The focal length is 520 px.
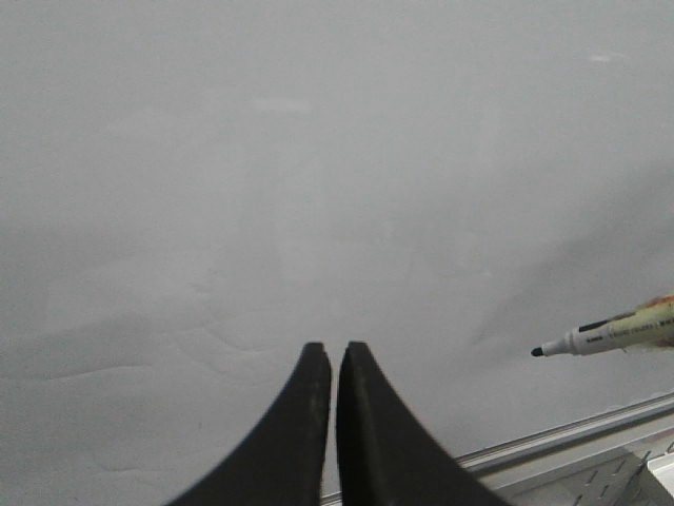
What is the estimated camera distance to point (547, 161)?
0.271 metres

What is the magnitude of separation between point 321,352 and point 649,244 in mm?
315

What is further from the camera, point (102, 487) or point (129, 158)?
point (102, 487)

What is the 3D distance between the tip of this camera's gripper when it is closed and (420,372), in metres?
0.197

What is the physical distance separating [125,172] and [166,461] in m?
0.146

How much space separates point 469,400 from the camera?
33.4 centimetres

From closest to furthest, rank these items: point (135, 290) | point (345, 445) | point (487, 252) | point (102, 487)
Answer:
point (345, 445)
point (135, 290)
point (102, 487)
point (487, 252)

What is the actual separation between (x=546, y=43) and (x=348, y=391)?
0.671 feet

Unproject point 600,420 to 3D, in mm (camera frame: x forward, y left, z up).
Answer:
(438, -219, -157)

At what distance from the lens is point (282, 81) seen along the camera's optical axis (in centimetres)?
19.4

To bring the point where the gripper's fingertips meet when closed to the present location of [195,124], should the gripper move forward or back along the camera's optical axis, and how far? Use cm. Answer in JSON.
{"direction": "forward", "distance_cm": 7.1}

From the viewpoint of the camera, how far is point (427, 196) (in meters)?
0.247

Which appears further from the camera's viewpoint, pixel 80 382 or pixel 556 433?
pixel 556 433

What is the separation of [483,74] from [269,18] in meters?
0.100

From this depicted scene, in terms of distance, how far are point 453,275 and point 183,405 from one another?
149 millimetres

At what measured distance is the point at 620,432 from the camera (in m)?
0.497

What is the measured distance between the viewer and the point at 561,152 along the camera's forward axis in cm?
27.2

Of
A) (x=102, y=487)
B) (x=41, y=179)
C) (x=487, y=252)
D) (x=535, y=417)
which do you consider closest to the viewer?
(x=41, y=179)

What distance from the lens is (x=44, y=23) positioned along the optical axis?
0.512 feet

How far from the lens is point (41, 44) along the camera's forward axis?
158 mm

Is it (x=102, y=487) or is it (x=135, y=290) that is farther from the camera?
(x=102, y=487)

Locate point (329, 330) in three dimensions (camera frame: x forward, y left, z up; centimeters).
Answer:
(25.7, 0.4, -4.9)

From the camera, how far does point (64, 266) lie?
190 millimetres

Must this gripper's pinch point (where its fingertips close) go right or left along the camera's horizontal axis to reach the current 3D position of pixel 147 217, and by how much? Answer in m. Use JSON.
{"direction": "left", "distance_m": 0.071}

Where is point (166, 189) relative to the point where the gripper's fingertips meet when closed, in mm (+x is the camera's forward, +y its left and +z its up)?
(78, 63, 49)

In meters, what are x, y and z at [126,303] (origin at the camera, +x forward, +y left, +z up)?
(0.206, 0.083, -0.028)

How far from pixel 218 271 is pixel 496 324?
177mm
